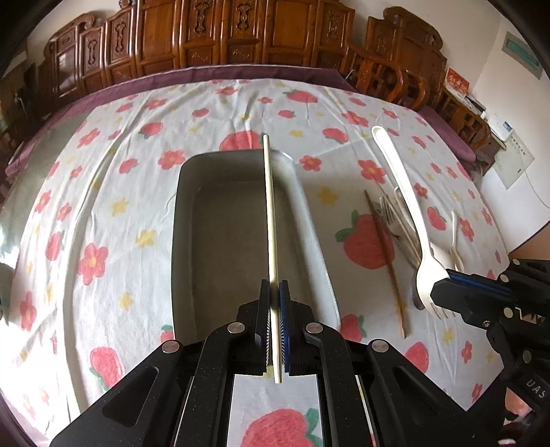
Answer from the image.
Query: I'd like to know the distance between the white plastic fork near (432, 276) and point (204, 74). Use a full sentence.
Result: The white plastic fork near (432, 276) and point (204, 74) are 104.3 cm apart.
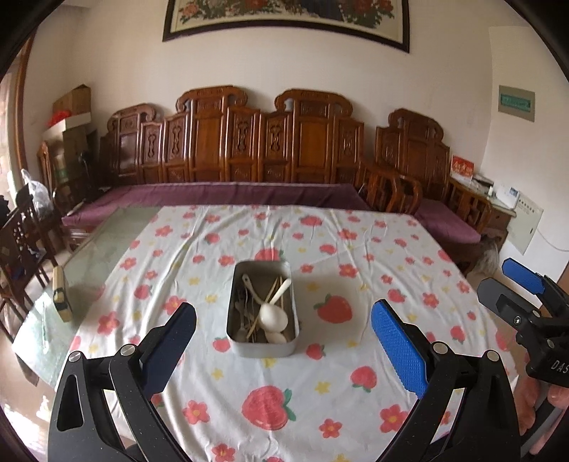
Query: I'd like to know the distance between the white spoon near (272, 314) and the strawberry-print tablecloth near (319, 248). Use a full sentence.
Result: The white spoon near (272, 314) and the strawberry-print tablecloth near (319, 248) are 29.3 cm apart.
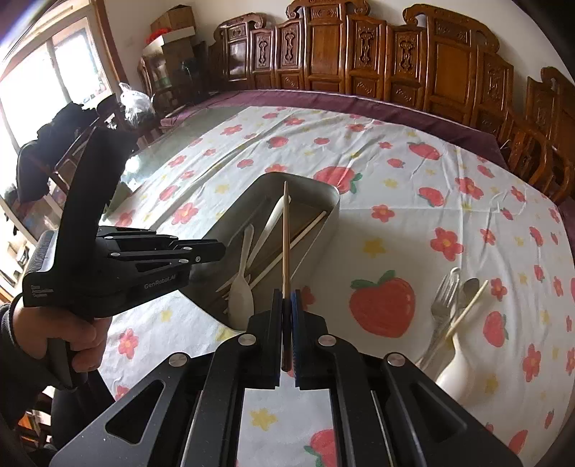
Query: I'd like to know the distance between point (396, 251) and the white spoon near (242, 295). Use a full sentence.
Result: Point (396, 251) and the white spoon near (242, 295) are 19.9 cm apart.
